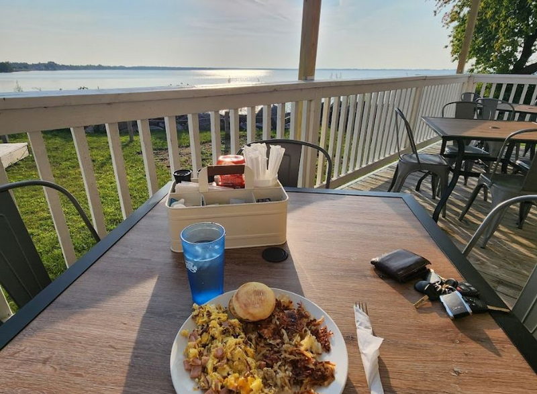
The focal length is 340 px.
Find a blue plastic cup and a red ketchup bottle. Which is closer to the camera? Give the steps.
Blue plastic cup: at (204, 260), depth ≈ 60.6 cm
Red ketchup bottle: at (233, 177), depth ≈ 85.6 cm
Compare the depths: 60.6 < 85.6
Closer: blue plastic cup
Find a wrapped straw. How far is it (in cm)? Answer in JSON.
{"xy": [261, 163], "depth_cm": 84.9}
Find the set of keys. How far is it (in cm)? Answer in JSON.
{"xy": [449, 288], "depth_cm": 66.5}
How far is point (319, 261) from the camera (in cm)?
77.4
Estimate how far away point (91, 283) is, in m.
0.693
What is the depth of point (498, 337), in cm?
58.0
